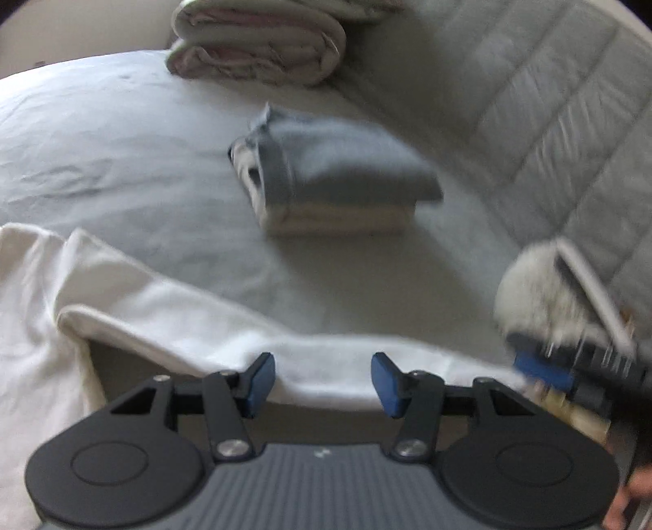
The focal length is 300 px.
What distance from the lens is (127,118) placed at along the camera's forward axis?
362 mm

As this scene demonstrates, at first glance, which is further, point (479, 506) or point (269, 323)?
point (269, 323)

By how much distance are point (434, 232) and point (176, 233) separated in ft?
1.022

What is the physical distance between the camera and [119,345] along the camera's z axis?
0.498ft

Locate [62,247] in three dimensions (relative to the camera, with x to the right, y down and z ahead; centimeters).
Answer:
(-22.4, -3.4, 19.0)

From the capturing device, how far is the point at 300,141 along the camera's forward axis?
260mm

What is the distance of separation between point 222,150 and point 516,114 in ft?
1.757

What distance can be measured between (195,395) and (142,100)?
593 millimetres

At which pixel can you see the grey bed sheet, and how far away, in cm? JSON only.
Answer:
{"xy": [102, 162], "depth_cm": 27.7}

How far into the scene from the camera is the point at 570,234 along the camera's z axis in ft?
1.267

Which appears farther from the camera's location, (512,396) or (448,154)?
(448,154)

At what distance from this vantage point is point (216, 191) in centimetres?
30.3

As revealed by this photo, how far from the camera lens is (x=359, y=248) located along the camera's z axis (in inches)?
12.40

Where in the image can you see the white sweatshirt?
[49, 326]

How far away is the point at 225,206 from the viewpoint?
0.291m

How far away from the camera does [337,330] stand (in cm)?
23.9

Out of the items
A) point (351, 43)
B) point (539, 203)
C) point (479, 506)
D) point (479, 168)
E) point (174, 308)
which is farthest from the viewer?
point (351, 43)

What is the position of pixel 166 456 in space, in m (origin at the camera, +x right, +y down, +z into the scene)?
(-0.034, 0.036, 0.052)

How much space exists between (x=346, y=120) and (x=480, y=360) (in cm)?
53.9
